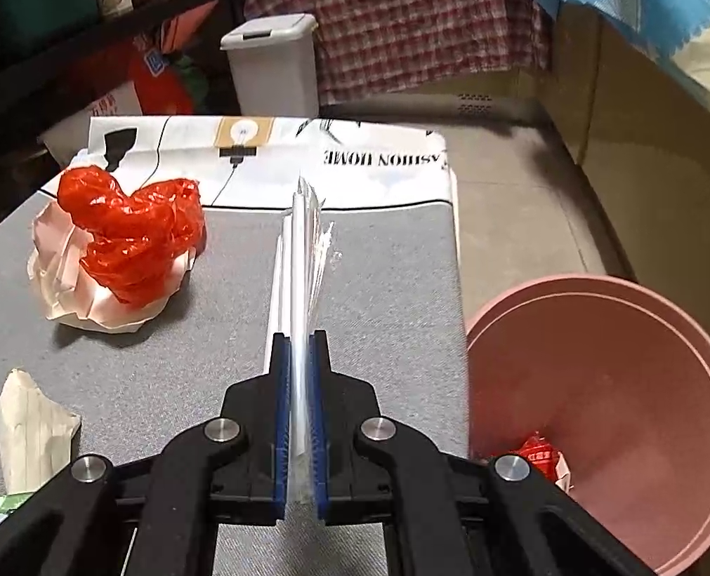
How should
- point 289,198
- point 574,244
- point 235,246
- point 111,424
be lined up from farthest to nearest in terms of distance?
point 574,244 → point 289,198 → point 235,246 → point 111,424

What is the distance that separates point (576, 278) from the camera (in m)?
0.323

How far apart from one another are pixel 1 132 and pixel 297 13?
2.611 feet

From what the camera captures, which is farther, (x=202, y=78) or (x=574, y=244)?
(x=202, y=78)

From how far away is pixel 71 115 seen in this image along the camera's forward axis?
1.738 ft

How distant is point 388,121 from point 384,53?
0.718 ft

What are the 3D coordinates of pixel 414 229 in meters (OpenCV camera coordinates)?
(0.043, -0.041, 0.308)

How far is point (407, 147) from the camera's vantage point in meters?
0.395

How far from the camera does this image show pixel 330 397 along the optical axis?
0.306 ft

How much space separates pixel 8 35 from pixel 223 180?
0.390m

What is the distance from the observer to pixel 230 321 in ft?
0.865

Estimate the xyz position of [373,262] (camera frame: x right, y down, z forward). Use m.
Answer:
(0.012, -0.017, 0.290)

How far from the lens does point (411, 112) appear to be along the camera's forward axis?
117.4 cm

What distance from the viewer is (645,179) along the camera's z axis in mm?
518

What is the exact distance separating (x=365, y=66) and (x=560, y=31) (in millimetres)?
523

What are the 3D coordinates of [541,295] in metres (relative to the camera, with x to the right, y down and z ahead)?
(0.152, 0.008, 0.328)

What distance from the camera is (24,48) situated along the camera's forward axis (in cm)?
38.0

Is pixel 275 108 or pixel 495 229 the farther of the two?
pixel 275 108

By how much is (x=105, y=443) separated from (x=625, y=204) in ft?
2.404

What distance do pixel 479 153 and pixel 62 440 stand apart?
1062 millimetres

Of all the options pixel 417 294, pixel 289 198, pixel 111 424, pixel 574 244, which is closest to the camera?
pixel 111 424

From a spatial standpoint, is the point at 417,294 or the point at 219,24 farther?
the point at 219,24

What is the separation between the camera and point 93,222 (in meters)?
0.221
